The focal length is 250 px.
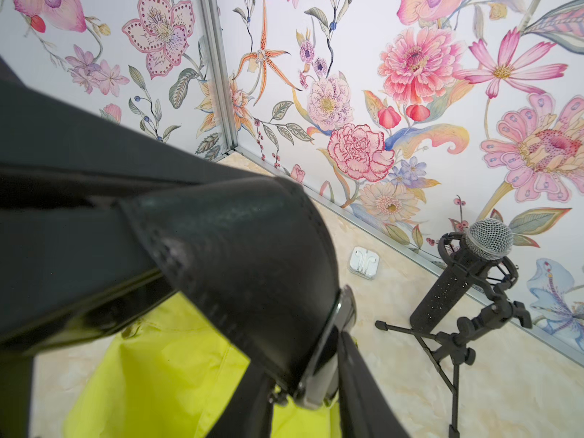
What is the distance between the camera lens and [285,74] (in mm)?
544

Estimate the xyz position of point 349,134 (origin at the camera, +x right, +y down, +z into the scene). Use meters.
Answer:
(0.125, -0.170, 0.515)

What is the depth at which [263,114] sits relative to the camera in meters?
0.662

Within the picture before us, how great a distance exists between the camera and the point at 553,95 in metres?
0.289

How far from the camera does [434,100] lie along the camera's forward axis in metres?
0.378

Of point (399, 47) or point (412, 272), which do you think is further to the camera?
point (412, 272)

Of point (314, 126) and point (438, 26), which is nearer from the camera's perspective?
point (438, 26)

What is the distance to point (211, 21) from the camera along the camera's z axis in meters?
0.591

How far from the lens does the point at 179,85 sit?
2.102 feet

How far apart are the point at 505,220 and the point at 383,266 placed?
0.230m

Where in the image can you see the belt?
[247,257]

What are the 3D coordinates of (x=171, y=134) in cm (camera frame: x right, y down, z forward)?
(-32.9, -21.8, 69.1)

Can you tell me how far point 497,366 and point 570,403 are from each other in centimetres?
10.4

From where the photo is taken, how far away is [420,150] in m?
0.435

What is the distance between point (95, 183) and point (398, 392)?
1.544ft

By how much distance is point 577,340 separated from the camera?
1.424 feet

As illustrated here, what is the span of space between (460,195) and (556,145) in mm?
140

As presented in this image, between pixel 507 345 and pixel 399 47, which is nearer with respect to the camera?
pixel 399 47
